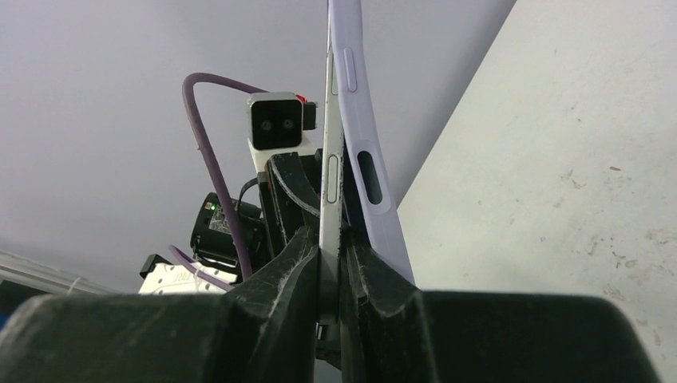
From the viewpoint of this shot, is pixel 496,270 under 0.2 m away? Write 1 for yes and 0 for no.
0
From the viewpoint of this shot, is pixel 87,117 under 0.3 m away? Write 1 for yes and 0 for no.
0
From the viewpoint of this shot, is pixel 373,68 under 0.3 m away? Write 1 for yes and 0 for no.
0
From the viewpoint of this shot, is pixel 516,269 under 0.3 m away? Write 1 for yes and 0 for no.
0
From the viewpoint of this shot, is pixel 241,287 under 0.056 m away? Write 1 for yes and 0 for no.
0
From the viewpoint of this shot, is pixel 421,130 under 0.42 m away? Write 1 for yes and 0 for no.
0
